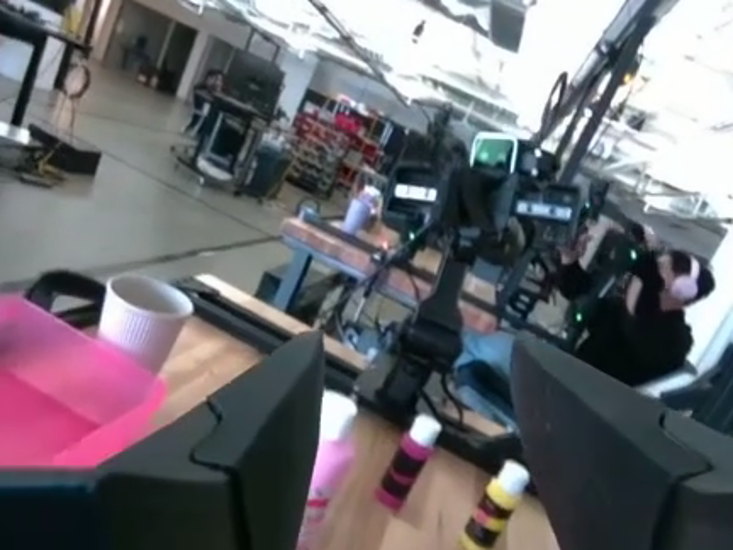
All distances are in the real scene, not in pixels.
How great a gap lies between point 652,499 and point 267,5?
5962 mm

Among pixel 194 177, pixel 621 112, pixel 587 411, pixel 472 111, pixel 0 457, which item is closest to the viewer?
pixel 587 411

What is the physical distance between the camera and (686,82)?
4550 mm

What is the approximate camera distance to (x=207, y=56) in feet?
17.963

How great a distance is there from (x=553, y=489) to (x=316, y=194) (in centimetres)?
576.3

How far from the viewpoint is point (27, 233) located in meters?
3.084

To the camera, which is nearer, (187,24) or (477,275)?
(477,275)

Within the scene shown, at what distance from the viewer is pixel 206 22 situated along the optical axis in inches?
213.92

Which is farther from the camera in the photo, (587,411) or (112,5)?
(112,5)

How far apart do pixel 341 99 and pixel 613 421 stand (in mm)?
5702

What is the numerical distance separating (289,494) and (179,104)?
6.112 meters

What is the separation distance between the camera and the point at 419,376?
76.5 cm

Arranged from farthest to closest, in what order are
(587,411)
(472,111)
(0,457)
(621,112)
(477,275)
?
(472,111) > (621,112) > (477,275) > (0,457) > (587,411)

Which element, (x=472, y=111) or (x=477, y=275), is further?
(x=472, y=111)

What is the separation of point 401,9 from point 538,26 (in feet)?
4.227

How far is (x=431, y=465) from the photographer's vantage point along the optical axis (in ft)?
2.317

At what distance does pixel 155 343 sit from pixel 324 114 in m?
5.291

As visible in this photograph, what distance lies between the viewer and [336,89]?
5467 millimetres

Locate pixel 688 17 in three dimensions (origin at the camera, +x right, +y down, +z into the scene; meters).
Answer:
(2.322, -1.856, 3.907)

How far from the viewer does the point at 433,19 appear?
5173mm

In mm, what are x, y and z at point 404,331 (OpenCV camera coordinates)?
(52, 78, 753)

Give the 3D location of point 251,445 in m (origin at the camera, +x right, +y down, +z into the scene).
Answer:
(-0.013, 0.020, 0.064)

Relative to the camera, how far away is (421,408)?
79.8 cm
